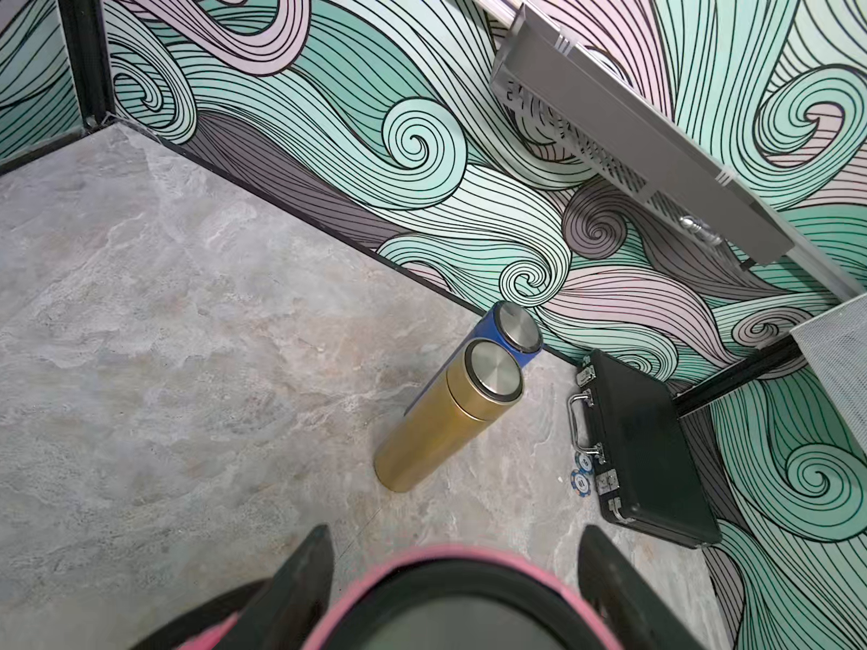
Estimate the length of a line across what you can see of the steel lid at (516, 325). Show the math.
Actual span ≈ 5.7 cm
Opposite edges: (500, 303), (536, 351)
Apparent span = √((536 − 500)² + (351 − 303)²) = 60 px
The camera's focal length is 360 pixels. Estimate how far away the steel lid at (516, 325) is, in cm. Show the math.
Depth = focal length × actual span / apparent span = 360 × 5.7 / 60 = 34.2 cm
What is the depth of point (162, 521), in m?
0.325
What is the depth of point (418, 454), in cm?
37.4
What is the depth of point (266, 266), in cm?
53.0
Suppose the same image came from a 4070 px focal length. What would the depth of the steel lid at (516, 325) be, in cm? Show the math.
Depth = focal length × actual span / apparent span = 4070 × 5.7 / 60 = 386.6 cm
